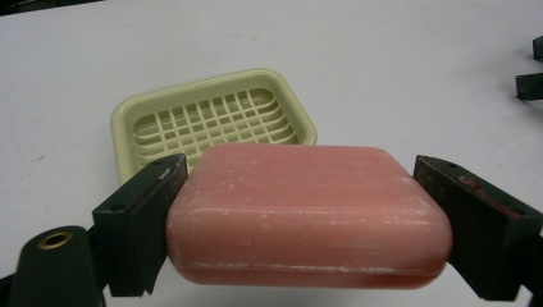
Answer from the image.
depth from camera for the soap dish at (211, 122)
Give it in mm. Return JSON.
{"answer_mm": 199}
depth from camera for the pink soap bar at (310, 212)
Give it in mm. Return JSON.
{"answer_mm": 68}
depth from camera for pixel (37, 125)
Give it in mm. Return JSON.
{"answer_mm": 204}
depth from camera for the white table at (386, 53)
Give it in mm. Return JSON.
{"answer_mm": 286}
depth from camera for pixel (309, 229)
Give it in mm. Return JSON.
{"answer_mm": 67}
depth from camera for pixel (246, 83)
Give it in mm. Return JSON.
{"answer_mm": 207}
